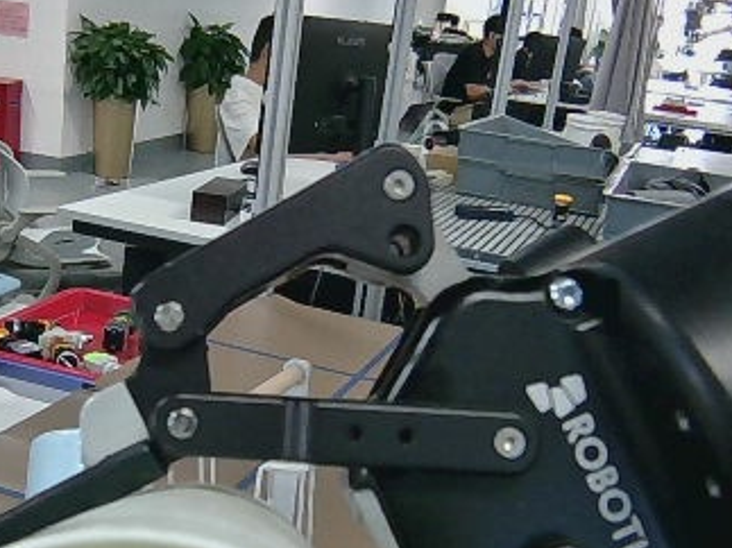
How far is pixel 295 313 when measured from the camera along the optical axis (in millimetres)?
1453

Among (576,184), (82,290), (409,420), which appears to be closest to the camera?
(409,420)

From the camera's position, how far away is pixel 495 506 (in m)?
0.191

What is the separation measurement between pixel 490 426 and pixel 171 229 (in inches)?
79.67

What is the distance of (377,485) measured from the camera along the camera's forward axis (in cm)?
19.0

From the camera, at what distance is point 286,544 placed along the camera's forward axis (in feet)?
0.585

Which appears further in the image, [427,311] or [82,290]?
[82,290]

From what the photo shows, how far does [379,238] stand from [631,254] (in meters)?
0.045

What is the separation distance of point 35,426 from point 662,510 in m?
0.871

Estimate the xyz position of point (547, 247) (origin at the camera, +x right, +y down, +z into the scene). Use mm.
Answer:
(35, -5, 211)

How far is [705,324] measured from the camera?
18.2cm

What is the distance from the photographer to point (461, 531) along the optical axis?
0.625 ft

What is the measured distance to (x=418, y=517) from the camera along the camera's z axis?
0.190 m

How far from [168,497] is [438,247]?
0.070 m

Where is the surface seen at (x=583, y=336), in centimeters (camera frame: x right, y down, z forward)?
(3.9, 1.1, 19.5)

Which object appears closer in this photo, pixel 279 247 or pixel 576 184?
pixel 279 247

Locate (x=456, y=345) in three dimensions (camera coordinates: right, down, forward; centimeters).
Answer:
(1.6, 1.3, 19.4)

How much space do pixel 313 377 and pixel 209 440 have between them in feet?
3.426

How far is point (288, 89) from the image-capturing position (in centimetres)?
140.3

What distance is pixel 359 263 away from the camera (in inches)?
7.79

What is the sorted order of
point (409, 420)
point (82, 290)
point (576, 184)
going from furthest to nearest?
point (576, 184)
point (82, 290)
point (409, 420)

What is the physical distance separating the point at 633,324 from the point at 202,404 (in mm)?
76

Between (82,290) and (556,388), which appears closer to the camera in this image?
(556,388)
